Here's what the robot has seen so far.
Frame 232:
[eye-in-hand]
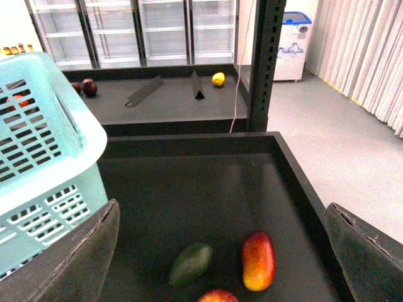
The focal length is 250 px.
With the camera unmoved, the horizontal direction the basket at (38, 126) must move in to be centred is right.
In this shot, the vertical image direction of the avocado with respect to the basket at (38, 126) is down.
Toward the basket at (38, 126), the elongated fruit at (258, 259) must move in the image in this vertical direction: up.
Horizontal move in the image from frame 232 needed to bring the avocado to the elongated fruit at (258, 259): right.
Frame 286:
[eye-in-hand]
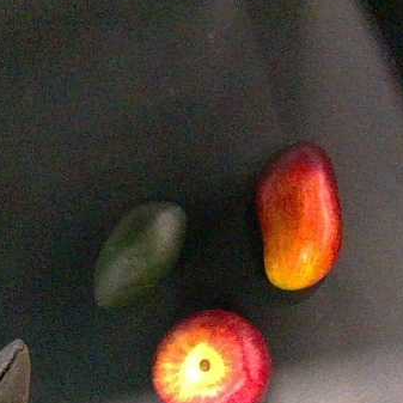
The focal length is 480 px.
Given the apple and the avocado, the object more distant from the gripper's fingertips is the avocado.
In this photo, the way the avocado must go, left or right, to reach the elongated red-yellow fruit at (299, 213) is right.
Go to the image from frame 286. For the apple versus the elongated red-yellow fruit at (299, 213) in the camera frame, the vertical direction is down.
